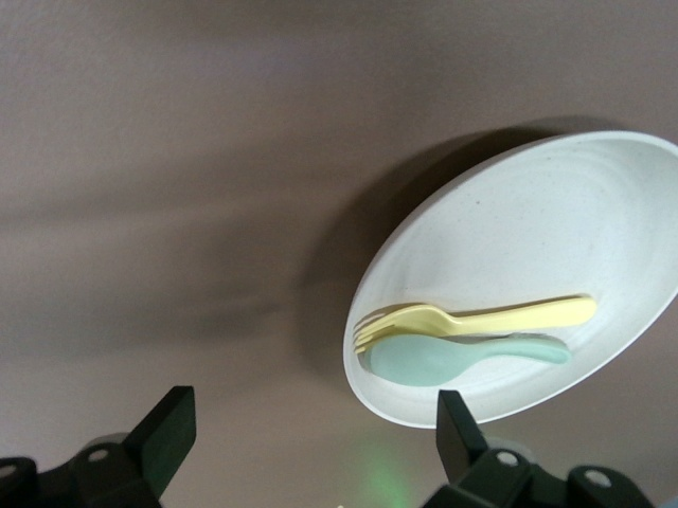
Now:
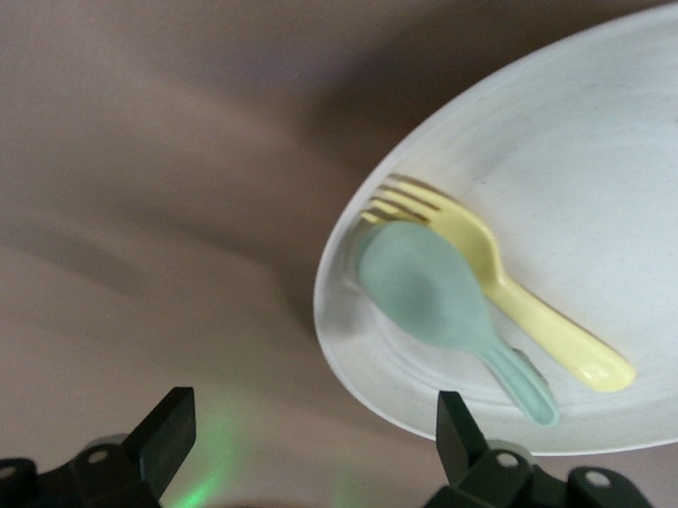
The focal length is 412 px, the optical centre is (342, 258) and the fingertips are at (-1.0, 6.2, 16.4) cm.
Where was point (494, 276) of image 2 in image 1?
[449, 324]
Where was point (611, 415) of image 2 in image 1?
[603, 330]
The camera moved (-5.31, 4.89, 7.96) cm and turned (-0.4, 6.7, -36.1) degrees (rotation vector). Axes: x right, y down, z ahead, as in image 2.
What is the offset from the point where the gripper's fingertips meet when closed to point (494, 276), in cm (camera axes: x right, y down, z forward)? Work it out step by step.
Match in image 1: (449, 324)
Lens distortion: small
Without the rotation = (449, 324) rotated by (0.4, -6.7, 36.1) degrees = (345, 355)
Shift in x = 345 - 494 = -149 px
Pixels from centre = 345 - 342 = 3 px
Depth = (focal length * move right - pixels from centre * move ahead) / shift = (412 * (-5.31) - 3 * 7.96) / (-149) = (-2187.72 - 23.88) / (-149) = -2211.6 / (-149) = 14.8 cm
Right of the camera = (x - centre x) * depth / focal length = (494 - 342) * 14.8 / 412 = 5.5 cm
Down from the camera = (y - centre y) * depth / focal length = (276 - 258) * 14.8 / 412 = 0.6 cm
From the fingertips = (right, down, depth) - fingertips = (5.5, 0.6, 14.8) - (-1.0, 6.2, 16.4) = (6.5, -5.6, -1.6) cm
Is that point where the fingertips would close? no
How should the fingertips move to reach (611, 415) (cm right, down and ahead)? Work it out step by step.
Match in image 1: (603, 330)
Lens distortion: small
Without the rotation = (603, 330) rotated by (0.4, -6.7, 36.1) degrees = (458, 441)
Shift in x = 458 - 611 = -153 px
Pixels from centre = 458 - 342 = 116 px
Depth = (focal length * move right - pixels from centre * move ahead) / shift = (412 * (-5.31) - 116 * 7.96) / (-153) = (-2187.72 - 923.36) / (-153) = -3111.08 / (-153) = 20.3 cm
Right of the camera: about 13.4 cm
Down from the camera: about 7.8 cm
From the fingertips = (right, down, depth) - fingertips = (13.4, 7.8, 20.3) - (-1.0, 6.2, 16.4) = (14.4, 1.6, 3.9) cm
Is that point where the fingertips would close? no
